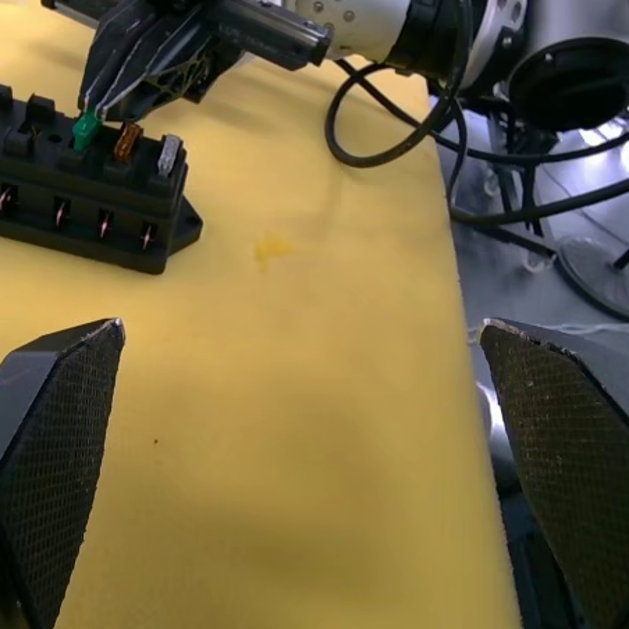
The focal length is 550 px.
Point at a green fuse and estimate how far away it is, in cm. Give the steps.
Position in the image: (88, 124)
Edges: (74, 147), (93, 115)
Span in pixels = √((93 − 74)² + (147 − 115)²) = 37 px
Real span ≈ 1.3 cm
Depth = focal length × real span / span in pixels = 550 × 1.3 / 37 = 19.3 cm
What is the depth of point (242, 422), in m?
0.17
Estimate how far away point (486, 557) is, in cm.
16.0
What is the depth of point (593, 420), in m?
0.07
